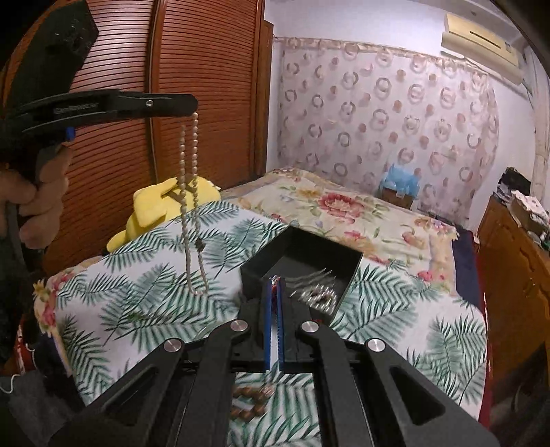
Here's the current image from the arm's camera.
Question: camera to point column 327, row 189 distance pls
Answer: I'd say 134.2 cm.

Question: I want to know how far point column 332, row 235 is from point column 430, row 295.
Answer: It comes to 64.4 cm.

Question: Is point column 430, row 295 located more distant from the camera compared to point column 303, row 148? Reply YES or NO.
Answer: NO

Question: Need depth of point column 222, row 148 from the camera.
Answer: About 114.6 cm from the camera.

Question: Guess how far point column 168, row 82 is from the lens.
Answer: It's about 67.9 cm away.

